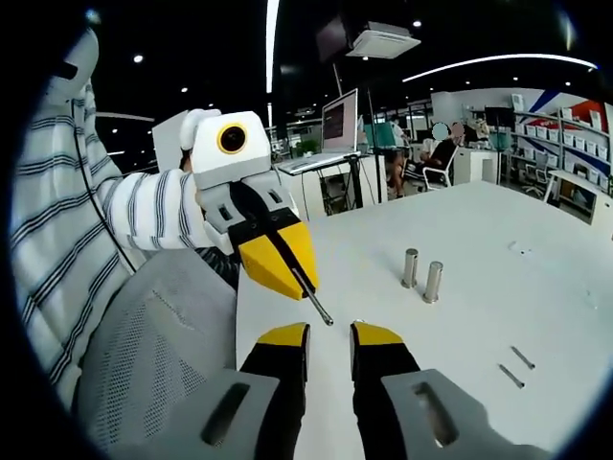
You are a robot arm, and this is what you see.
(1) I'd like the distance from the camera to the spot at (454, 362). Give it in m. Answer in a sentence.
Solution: Measured from the camera, the spot at (454, 362) is 0.165 metres away.
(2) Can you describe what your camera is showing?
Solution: A person in a striped top holds a white and yellow gripper with a thin metal piece over a white table with small metal parts, in an open office with shelves and people in the background.
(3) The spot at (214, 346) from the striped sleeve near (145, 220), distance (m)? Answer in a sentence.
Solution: The distance from the spot at (214, 346) to the striped sleeve near (145, 220) is 0.213 metres.
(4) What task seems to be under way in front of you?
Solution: Handling small metal pins or screws
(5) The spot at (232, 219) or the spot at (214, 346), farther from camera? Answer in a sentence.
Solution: Out of the spot at (232, 219) and the spot at (214, 346), the one further from the camera is the spot at (214, 346).
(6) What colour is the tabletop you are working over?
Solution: White
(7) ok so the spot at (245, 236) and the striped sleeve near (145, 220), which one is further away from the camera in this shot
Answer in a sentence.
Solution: Of the spot at (245, 236) and the striped sleeve near (145, 220), the more distant from the viewpoint is the striped sleeve near (145, 220).
